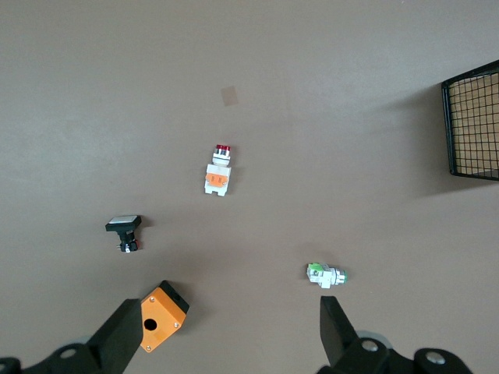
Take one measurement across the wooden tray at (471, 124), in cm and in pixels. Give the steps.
Physical span ≈ 17.0 cm
Opposite edges: (470, 71), (470, 177)
Apparent span = 177 - 71 = 106 px
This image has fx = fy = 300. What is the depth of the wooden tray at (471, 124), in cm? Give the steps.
Distance = focal length × physical span / apparent span = 300 × 17.0 / 106 = 48.1 cm
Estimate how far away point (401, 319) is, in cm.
54.6
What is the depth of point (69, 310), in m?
0.559
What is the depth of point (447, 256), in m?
0.527
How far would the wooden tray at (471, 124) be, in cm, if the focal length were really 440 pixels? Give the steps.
Distance = focal length × physical span / apparent span = 440 × 17.0 / 106 = 70.6 cm
